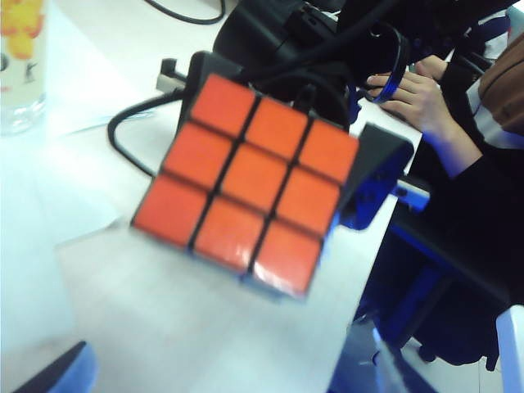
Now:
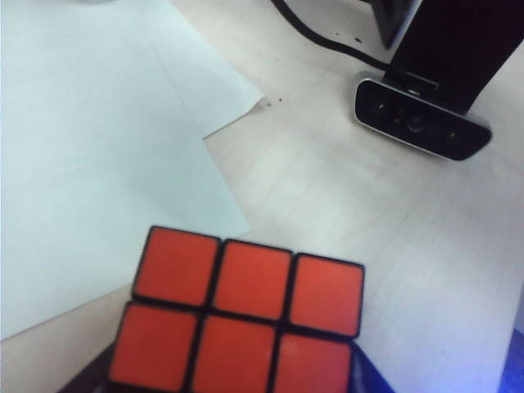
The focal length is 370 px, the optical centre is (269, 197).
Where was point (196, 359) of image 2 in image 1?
moved
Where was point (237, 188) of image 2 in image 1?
[75, 289]
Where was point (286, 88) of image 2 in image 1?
hidden
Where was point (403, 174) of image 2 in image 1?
[233, 287]
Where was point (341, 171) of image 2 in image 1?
[178, 281]
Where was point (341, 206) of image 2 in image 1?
[171, 310]
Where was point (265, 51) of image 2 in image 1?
[133, 185]
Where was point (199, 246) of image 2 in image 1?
moved
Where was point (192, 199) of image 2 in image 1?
[28, 296]
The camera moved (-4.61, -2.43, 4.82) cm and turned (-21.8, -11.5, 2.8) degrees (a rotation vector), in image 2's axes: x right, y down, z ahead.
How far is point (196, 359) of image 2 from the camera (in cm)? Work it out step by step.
In image 1: it moved, so can't triangulate
Depth: about 8.6 cm
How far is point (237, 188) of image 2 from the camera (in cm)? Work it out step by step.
In image 1: (75, 289)
Lens distortion: small
With the camera's turn undone = (75, 289) rotated by (21.8, 11.5, -2.8) degrees = (166, 151)
Parallax in x = 166 - 237 = -71 px
Pixels from centre = 166 - 269 = -103 px
Depth = (focal length * move right - pixels from centre * move ahead) / parallax = (370 * (-4.61) - (-103) * 4.82) / (-71) = (-1705.7 - (-496.46)) / (-71) = -1209.24 / (-71) = 17.0 cm
